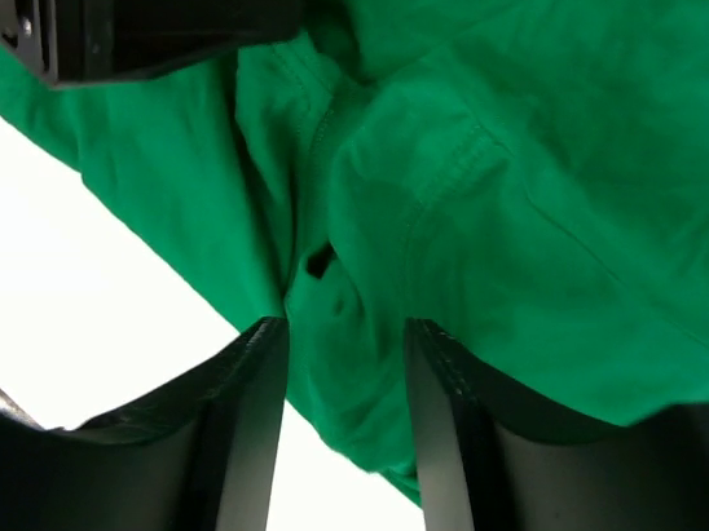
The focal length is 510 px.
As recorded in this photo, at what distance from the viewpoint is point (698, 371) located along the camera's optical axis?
15.0 centimetres

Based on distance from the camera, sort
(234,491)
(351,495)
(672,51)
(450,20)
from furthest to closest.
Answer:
(351,495)
(450,20)
(672,51)
(234,491)

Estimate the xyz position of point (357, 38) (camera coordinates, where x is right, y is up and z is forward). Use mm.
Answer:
(1, 75, 167)

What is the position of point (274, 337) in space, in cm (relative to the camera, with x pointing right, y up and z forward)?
(-1.9, -1.7, 12.1)

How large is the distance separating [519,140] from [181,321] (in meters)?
0.174

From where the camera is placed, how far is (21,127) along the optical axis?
0.708ft

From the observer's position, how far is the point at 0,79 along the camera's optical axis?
0.215 meters

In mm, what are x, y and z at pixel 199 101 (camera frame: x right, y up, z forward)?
(-60, 63, 194)

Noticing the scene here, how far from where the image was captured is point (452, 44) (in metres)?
0.151

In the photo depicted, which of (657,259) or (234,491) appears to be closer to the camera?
(234,491)

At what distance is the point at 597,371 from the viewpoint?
15.6 cm

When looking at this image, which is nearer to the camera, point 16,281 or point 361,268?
point 361,268

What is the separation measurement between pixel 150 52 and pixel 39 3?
0.084ft

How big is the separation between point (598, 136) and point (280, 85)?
4.05 inches

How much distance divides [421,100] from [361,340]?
0.277ft

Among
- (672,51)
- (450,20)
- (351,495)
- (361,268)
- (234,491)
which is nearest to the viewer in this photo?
(234,491)

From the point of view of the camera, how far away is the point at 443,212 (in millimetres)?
163

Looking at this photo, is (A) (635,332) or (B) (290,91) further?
(B) (290,91)

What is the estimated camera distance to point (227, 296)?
217 mm

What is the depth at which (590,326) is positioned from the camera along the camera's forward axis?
0.498 feet

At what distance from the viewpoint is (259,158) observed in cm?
18.7

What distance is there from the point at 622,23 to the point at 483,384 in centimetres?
11.0
